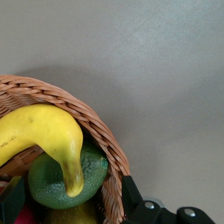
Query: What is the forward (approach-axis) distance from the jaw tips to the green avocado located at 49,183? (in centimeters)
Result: Approximately 0.5 centimeters.
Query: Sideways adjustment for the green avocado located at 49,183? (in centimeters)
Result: From here, 2.1 centimeters to the left.
